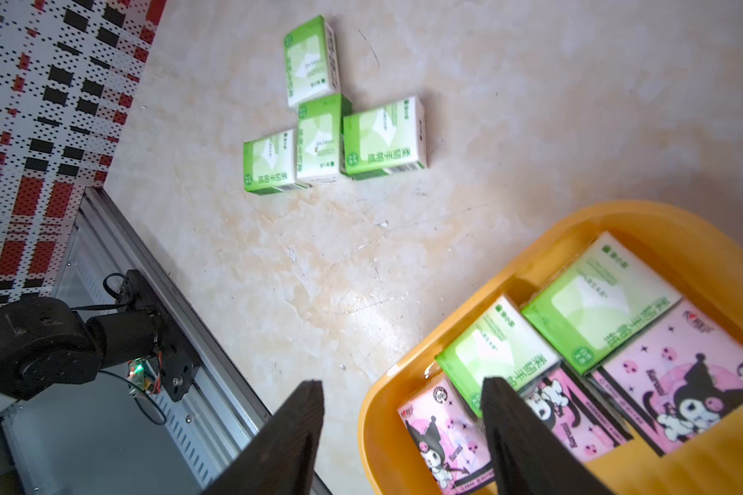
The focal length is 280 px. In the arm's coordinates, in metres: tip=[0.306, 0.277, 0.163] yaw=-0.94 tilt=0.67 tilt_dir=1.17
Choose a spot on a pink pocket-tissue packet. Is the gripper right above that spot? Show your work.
Pink pocket-tissue packet: at (450, 440)
Going straight down, the gripper lands at: (455, 337)
Gap right in the image ≈ -0.007 m
Gap up in the image ≈ -0.073 m
Image right, in the arm's axes = (cos(yaw), sin(yaw)) = (cos(-0.94), sin(-0.94)) = (0.590, -0.808)
Image up, in the arm's axes = (-sin(yaw), cos(yaw)) = (0.808, 0.590)
Move = gap right · image right + gap up · image up = -0.007 · (0.590, -0.808) + (-0.073) · (0.808, 0.590) = (-0.063, -0.037) m
Goal = tip + move = (0.306, 0.277) + (-0.063, -0.037) = (0.243, 0.240) m
Length of the move = √((-0.063)² + (-0.037)²) = 0.073 m
Lined up (within 0.02 m)? 0.073 ≥ 0.02, so no
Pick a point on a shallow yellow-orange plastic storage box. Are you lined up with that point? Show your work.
Shallow yellow-orange plastic storage box: at (697, 253)
Going straight down, the gripper lands at: (455, 337)
Gap right in the image ≈ 0.127 m
Gap up in the image ≈ 0.052 m
Image right, in the arm's axes = (cos(yaw), sin(yaw)) = (cos(-0.94), sin(-0.94)) = (0.590, -0.808)
Image up, in the arm's axes = (-sin(yaw), cos(yaw)) = (0.808, 0.590)
Move = gap right · image right + gap up · image up = 0.127 · (0.590, -0.808) + 0.052 · (0.808, 0.590) = (0.117, -0.072) m
Goal = tip + move = (0.306, 0.277) + (0.117, -0.072) = (0.423, 0.205) m
Length of the move = √(0.117² + (-0.072)²) = 0.137 m
Lined up (within 0.02 m)? 0.137 ≥ 0.02, so no
